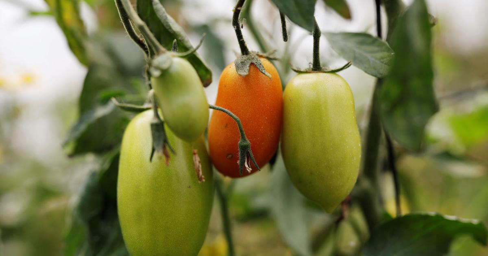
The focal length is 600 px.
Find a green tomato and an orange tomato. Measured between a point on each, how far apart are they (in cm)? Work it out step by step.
Green tomato: at (321, 137), depth ≈ 31.5 cm
Orange tomato: at (251, 114), depth ≈ 32.0 cm
Difference across the image ≈ 3.9 cm
Depth difference = 32.0 - 31.5 = 0.5 cm
Distance = √(difference across the image² + depth difference²) = √(3.9² + 0.5²) = 3.9 cm
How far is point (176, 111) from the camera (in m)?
0.267
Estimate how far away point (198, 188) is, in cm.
32.1
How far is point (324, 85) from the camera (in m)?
0.318
